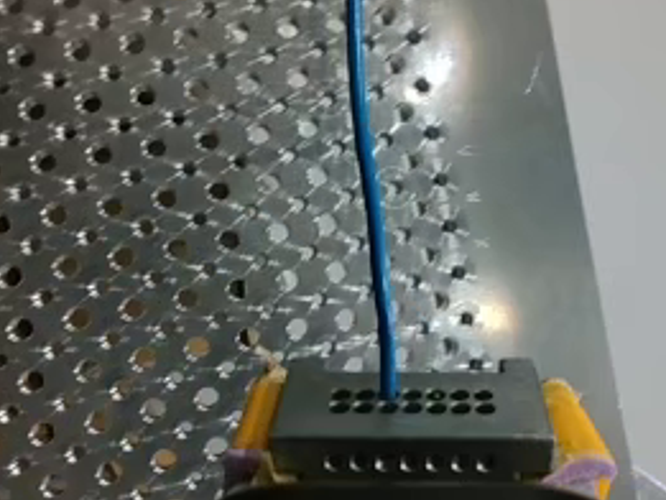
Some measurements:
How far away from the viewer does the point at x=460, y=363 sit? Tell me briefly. 32.1 centimeters, roughly.
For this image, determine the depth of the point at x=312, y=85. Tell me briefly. Somewhere near 31.9 centimeters.
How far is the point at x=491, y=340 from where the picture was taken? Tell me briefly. Roughly 32.3 centimeters from the viewpoint.
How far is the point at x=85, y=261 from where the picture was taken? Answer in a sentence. It's roughly 30.4 centimeters from the lens.
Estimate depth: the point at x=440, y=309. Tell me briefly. Roughly 32.1 centimeters.
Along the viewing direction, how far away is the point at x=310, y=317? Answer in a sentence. That's 31.3 centimeters.
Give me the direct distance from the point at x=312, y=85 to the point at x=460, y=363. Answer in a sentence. I get 13.1 centimeters.
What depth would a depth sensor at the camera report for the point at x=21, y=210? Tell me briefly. 30.3 centimeters or so.
